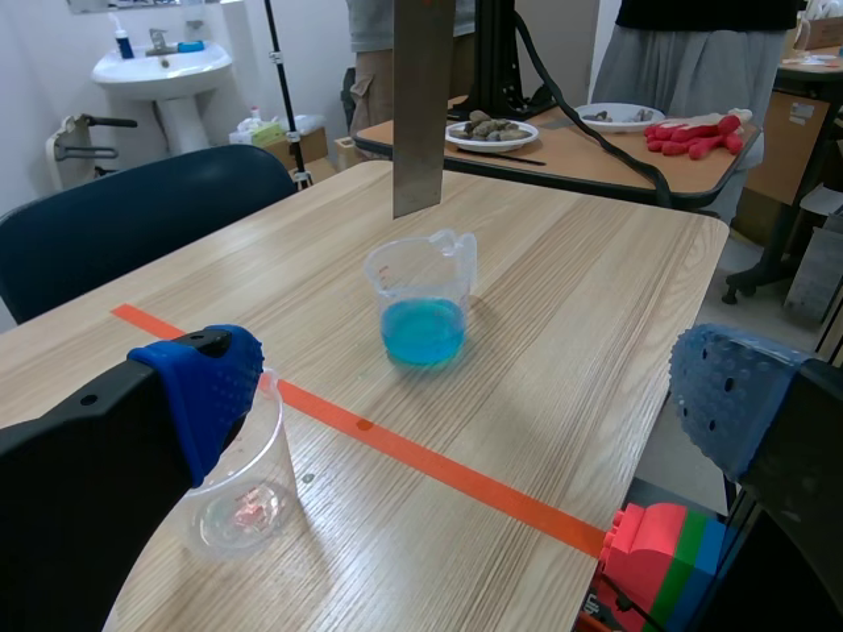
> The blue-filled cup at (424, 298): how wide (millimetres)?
77 mm
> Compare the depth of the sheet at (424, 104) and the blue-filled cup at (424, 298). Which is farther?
The blue-filled cup
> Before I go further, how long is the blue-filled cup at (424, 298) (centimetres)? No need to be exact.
12 cm
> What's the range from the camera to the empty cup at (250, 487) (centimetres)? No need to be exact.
28 cm
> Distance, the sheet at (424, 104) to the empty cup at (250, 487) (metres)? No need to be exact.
0.25 m
